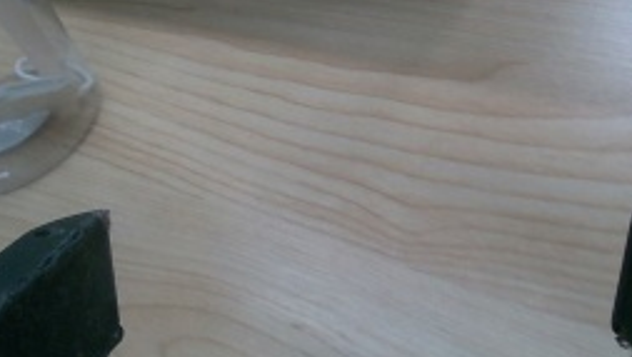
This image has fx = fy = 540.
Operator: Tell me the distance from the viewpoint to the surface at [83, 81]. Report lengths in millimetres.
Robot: 237 millimetres
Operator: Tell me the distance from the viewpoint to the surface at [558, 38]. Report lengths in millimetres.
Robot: 217 millimetres
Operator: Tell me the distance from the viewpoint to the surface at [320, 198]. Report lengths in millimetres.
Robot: 190 millimetres
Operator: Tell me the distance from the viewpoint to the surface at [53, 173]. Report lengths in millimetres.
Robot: 225 millimetres
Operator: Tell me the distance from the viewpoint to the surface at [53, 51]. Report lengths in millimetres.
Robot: 222 millimetres
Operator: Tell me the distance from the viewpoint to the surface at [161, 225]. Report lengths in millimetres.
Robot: 198 millimetres
